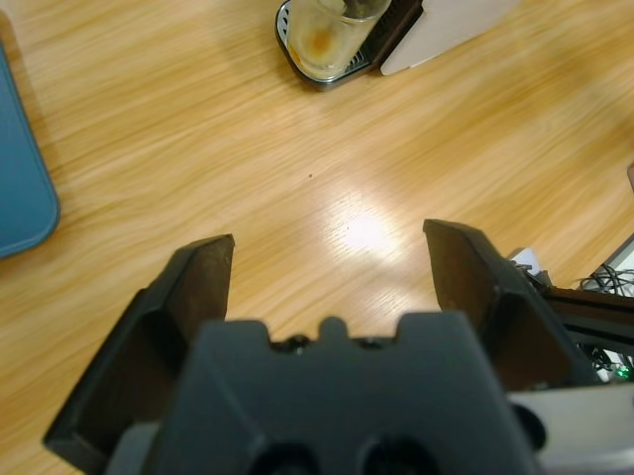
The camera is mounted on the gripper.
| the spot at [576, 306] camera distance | 31 cm. |
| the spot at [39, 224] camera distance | 24 cm. |
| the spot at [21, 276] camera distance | 24 cm. |
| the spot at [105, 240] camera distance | 26 cm. |
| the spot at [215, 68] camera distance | 28 cm. |
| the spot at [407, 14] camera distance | 24 cm. |
